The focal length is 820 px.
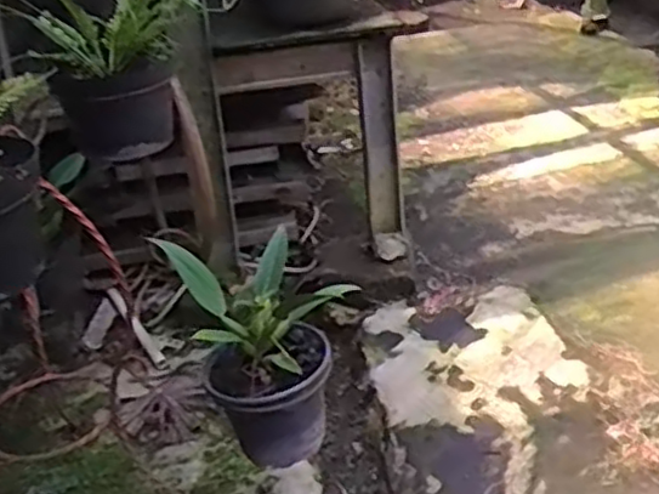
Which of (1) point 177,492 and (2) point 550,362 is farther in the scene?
(2) point 550,362

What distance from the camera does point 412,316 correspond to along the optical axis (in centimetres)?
167.4

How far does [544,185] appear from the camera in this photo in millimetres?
2192

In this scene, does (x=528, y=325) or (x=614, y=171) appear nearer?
(x=528, y=325)

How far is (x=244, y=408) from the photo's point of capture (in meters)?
1.002

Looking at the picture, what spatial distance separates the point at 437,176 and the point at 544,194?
11.52 inches

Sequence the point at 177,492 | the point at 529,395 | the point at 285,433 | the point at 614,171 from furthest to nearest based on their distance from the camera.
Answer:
1. the point at 614,171
2. the point at 529,395
3. the point at 177,492
4. the point at 285,433

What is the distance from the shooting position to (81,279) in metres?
1.691

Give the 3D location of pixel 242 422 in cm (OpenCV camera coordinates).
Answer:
(-10.8, 21.8, 101.8)

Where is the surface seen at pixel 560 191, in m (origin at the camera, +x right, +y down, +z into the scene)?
(0.617, -0.150, 2.175)

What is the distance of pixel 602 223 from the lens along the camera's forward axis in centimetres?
191.3

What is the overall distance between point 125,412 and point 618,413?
865mm

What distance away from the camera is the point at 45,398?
1.457 metres

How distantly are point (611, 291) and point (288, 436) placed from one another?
0.886 metres

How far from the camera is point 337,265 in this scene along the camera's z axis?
176.3 centimetres

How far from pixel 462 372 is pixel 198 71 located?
748 mm

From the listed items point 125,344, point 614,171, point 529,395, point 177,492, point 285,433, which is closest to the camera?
point 285,433

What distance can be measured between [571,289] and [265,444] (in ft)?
2.869

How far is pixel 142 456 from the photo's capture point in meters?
1.355

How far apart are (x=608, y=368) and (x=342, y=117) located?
1.617 m

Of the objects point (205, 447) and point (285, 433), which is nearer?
point (285, 433)

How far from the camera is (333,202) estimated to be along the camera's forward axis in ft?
6.982

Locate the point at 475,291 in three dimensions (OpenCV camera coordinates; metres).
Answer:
(0.308, 0.095, 1.723)
